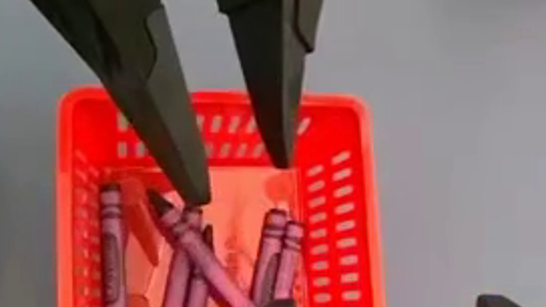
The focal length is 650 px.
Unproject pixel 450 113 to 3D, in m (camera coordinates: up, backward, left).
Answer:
(0.020, -0.330, -0.090)

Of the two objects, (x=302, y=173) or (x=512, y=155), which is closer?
(x=302, y=173)

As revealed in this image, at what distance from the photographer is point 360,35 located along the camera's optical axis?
1.079 ft

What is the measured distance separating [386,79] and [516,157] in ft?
0.263

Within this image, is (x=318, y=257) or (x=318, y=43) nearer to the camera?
(x=318, y=257)

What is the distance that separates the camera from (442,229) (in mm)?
313

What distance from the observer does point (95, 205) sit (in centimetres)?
26.2

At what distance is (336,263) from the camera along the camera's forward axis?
26.8 cm

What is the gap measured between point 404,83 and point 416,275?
9.6 centimetres

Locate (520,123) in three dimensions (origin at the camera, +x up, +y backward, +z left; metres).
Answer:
(0.016, -0.339, -0.131)

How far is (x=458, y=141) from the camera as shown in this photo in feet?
1.074

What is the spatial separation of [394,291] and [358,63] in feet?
0.368

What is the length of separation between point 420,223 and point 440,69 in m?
0.081

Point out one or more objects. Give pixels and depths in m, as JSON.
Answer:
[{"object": "red tray", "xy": [356, 297], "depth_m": 0.251}, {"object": "purple crayons", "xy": [187, 291], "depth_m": 0.273}]

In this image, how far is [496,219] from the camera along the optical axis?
322mm

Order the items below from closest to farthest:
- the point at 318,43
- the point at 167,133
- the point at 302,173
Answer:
the point at 167,133, the point at 302,173, the point at 318,43

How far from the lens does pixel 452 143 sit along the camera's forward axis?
326 mm

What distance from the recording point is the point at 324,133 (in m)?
0.270
